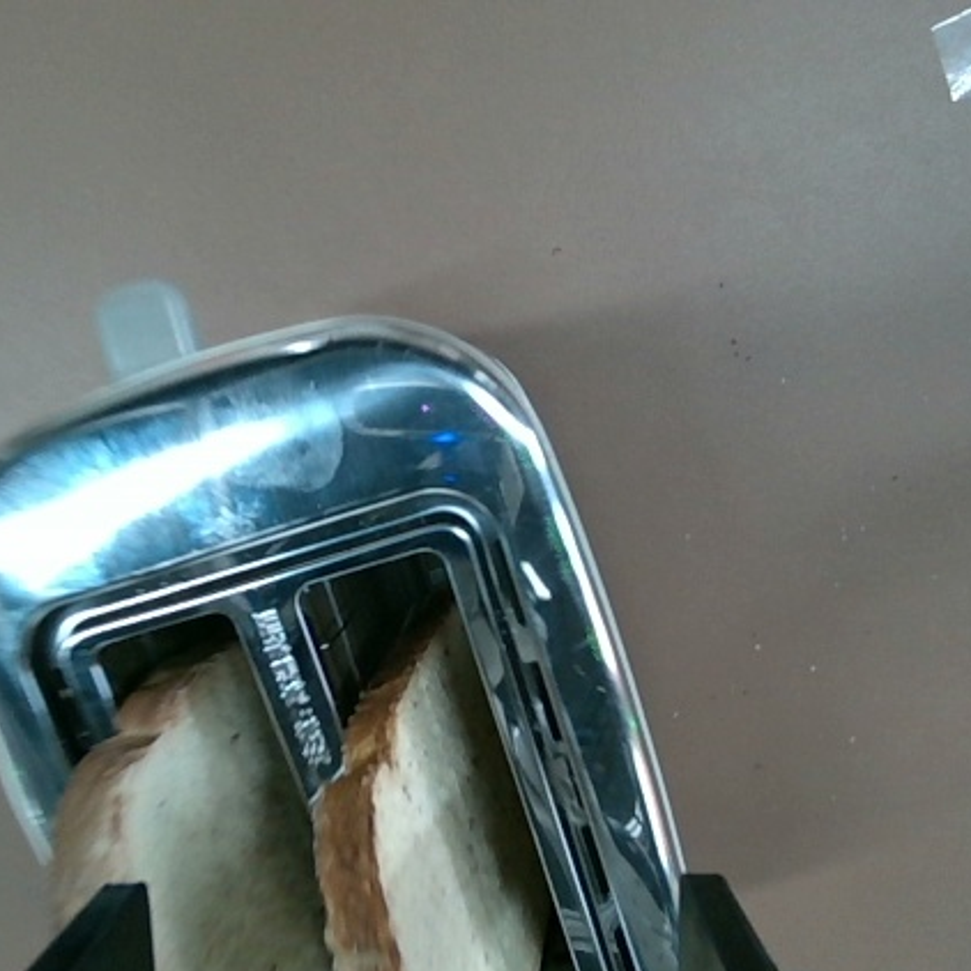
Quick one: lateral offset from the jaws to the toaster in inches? Left 1.4 in
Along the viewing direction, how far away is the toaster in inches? 7.9 in
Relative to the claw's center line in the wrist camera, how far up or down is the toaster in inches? Up 2.9 in
